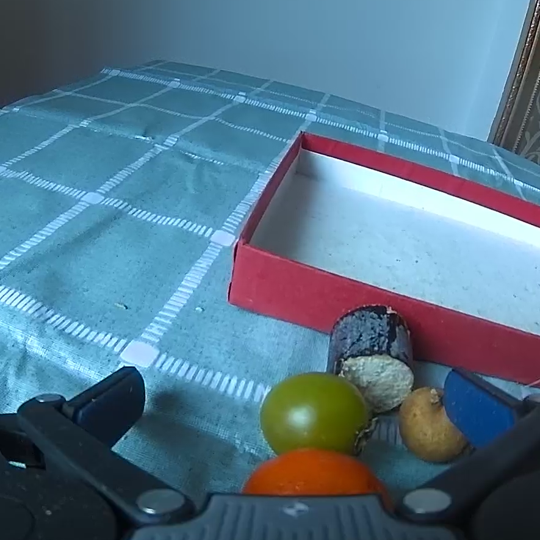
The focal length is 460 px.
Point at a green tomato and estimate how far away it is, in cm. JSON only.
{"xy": [313, 409], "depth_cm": 13.5}
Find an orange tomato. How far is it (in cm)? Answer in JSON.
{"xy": [299, 472], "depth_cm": 10.9}
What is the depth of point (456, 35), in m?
0.806
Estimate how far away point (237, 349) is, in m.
0.191
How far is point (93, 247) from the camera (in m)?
0.226
